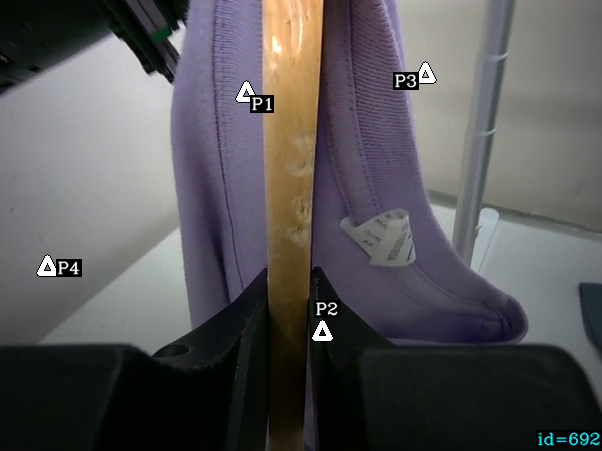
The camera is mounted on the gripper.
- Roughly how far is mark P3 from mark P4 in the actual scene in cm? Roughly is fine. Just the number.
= 67
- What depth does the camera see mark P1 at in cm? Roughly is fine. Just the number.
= 13
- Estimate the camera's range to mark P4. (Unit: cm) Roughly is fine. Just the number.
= 63
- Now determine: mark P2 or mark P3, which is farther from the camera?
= mark P3
